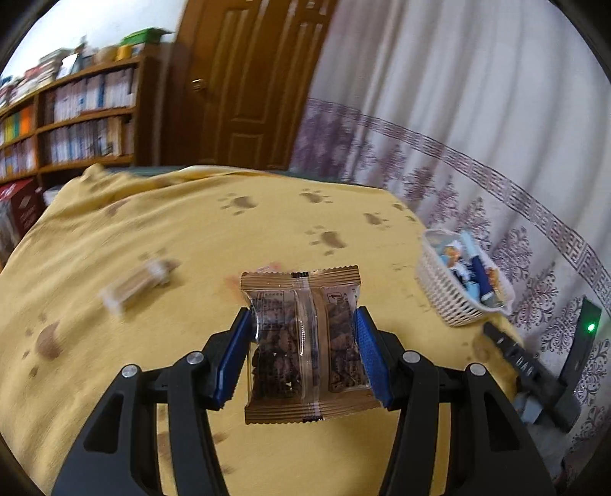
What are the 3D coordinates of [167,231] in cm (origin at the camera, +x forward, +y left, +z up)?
(28.1, 18.5, 2.7)

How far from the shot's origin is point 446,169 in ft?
1.758

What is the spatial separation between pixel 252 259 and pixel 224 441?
8.27 inches

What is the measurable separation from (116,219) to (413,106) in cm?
83.0

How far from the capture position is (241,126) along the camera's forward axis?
3.771 ft

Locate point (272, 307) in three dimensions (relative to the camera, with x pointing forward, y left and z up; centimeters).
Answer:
(11.5, 1.6, -2.8)

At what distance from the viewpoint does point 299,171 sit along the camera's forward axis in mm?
1116

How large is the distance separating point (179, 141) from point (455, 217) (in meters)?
1.358

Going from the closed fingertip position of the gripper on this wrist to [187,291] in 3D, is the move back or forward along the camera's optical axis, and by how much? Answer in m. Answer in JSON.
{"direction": "forward", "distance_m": 0.094}

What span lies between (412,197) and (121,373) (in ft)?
2.363

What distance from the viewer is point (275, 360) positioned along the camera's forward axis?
0.335 feet

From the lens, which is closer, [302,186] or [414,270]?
[414,270]

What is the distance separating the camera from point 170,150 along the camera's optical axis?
43.88 inches

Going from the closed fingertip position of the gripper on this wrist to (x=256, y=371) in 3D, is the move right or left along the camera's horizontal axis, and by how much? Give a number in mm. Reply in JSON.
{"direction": "left", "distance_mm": 22}

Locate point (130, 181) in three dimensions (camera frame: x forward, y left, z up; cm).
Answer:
(31.3, 30.1, 12.1)

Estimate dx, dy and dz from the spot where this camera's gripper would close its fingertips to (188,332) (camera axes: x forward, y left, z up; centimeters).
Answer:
(5.9, 10.6, -4.0)

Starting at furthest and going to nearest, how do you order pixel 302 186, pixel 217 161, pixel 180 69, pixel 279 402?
pixel 217 161 → pixel 180 69 → pixel 302 186 → pixel 279 402

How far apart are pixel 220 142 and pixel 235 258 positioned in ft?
3.794

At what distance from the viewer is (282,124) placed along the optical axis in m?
1.196

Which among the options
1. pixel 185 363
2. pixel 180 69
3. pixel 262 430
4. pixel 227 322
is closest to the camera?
pixel 185 363

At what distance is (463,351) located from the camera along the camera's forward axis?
24.1cm

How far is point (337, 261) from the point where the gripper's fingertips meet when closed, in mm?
205

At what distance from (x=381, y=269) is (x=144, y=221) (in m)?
0.353

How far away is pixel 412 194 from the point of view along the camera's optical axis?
0.621 metres

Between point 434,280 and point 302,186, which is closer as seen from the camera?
point 434,280

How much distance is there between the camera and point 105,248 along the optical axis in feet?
0.709

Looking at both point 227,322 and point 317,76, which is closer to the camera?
point 227,322
